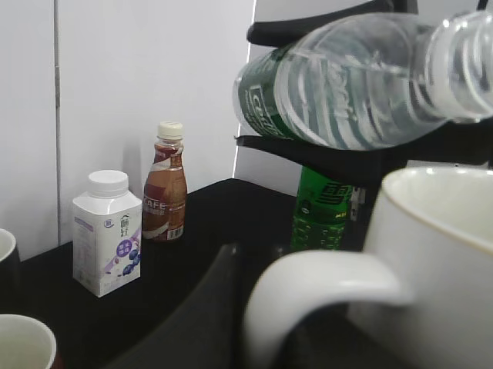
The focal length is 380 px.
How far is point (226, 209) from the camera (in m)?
0.670
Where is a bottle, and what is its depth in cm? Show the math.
Pixel: (165, 190)
Opposite edges: (162, 241), (169, 122)
Apparent size = sqrt((169 - 162)^2 + (241 - 122)^2) = 119 px
Physical size: about 16.3 cm
Distance = focal length * physical size / apparent size = 380 * 16.3 / 119 = 52.1 cm
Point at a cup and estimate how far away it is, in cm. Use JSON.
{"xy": [28, 344], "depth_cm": 24.8}
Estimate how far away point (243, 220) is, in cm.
63.9
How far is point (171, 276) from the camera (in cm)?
45.6
